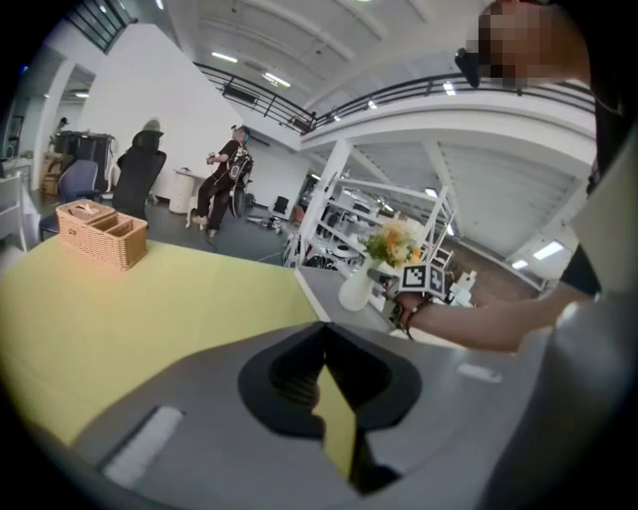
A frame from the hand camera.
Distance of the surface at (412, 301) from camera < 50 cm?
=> Yep
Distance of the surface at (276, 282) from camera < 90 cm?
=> Yep
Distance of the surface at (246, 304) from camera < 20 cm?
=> Nope
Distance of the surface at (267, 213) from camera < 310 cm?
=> Nope
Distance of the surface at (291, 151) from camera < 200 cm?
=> Nope
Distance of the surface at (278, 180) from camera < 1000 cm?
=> Yep
